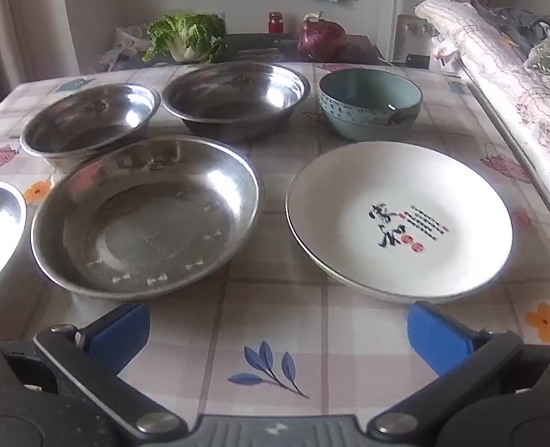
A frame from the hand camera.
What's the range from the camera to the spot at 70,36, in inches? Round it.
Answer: It's 60 in away.
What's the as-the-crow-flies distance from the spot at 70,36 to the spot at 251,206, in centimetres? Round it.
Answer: Just about 174 cm.
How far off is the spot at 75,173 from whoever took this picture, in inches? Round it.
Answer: 14 in, roughly.
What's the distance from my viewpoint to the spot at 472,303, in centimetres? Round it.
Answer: 27 cm or so.
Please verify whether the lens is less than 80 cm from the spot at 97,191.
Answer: yes
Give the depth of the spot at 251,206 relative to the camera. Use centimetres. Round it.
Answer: 31 cm or so.
